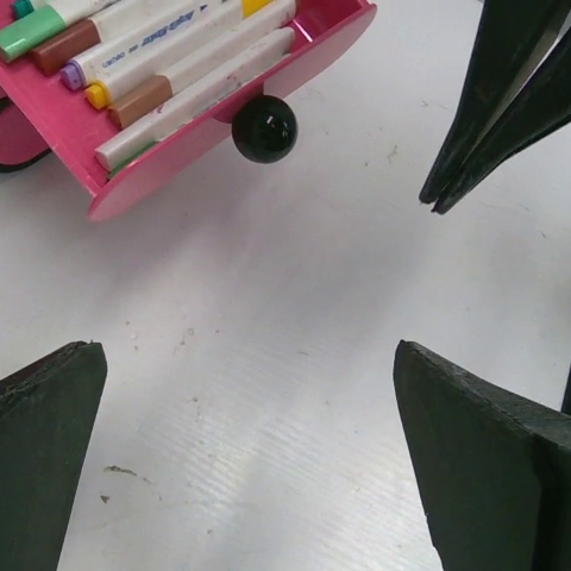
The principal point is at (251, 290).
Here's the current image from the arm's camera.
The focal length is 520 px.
the fingertips are the origin. camera axes are x right, y down, z forward. where is the black knob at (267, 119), in inches?
(0.3, -3.7, 3.3)
